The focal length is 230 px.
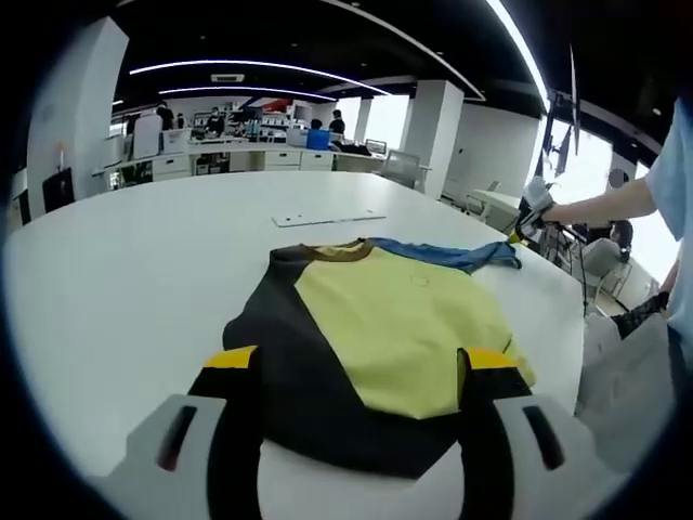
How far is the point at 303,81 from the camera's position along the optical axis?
483.2 cm

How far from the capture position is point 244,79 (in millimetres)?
4050

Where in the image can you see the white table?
(119,282)

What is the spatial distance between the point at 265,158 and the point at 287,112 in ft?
14.471

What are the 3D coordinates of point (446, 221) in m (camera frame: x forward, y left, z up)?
(0.669, -0.279, 0.104)

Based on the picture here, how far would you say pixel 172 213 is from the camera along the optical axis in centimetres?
41.6

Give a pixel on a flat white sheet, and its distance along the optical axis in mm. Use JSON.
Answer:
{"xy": [325, 218], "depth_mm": 512}

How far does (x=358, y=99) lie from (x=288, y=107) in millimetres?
1980

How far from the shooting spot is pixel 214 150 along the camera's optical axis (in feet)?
5.919

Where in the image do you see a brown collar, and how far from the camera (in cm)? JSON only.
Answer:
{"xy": [338, 256], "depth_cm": 36.2}

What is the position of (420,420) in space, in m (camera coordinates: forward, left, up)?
(0.148, -0.053, -0.138)

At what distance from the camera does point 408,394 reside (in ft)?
0.548

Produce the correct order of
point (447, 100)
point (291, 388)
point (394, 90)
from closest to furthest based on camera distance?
point (291, 388) → point (447, 100) → point (394, 90)

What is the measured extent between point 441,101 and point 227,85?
16.853 feet

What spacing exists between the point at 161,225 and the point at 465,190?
512.2cm

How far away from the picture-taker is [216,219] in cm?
42.2

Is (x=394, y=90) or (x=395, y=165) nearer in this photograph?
(x=395, y=165)

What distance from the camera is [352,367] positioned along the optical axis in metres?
0.185

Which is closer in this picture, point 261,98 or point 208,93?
point 208,93

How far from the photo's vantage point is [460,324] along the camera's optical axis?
0.780 feet
